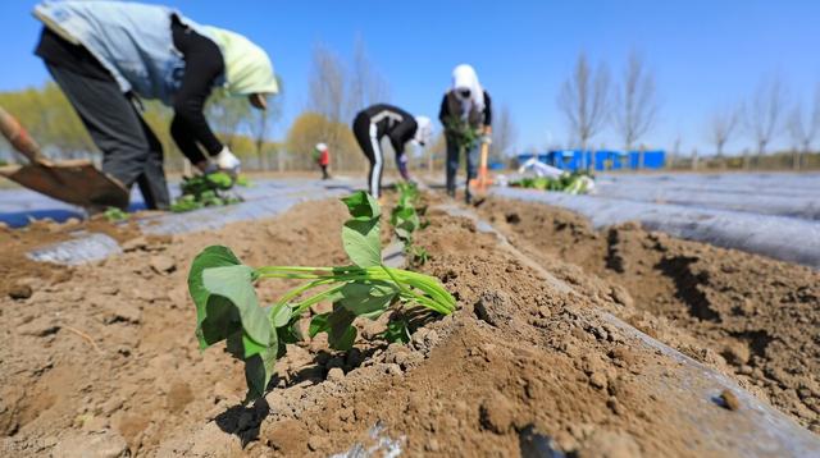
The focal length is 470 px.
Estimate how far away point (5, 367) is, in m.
1.157
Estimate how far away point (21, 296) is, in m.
1.346
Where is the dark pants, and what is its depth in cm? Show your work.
Location: (118, 134)
Edges: (48, 64), (169, 205)
Size in the image = sqrt((169 - 48)**2 + (205 - 64)**2) = 186 px
Real size ~ 90.8 cm
Depth = focal length * real size / size in the image = 470 * 90.8 / 186 = 229.4 cm
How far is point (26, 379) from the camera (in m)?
1.162
